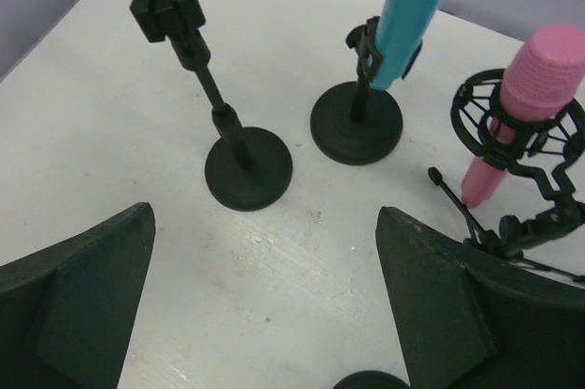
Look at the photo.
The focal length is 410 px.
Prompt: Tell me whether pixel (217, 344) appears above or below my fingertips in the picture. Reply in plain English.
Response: In the picture, pixel (217, 344) is below the fingertips.

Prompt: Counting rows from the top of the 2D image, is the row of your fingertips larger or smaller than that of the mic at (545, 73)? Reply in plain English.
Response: The row number is larger for the fingertips.

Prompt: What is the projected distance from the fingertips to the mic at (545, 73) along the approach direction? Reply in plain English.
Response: The mic at (545, 73): 12.5 cm.

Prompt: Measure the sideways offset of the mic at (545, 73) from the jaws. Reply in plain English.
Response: It comes to 17.6 cm right.

